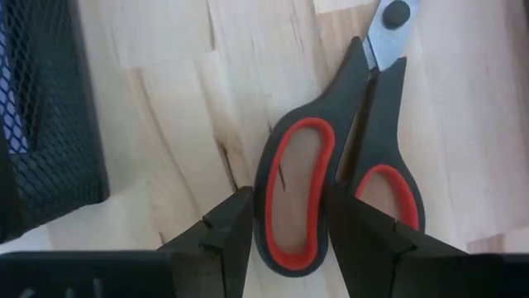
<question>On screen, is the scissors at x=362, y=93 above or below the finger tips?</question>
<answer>Above.</answer>
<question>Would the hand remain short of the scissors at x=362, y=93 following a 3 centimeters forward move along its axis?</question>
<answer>No.</answer>
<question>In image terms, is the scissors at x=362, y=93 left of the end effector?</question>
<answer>No.</answer>
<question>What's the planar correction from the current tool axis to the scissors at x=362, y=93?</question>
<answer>Right 2.8 centimeters and up 4.0 centimeters.</answer>
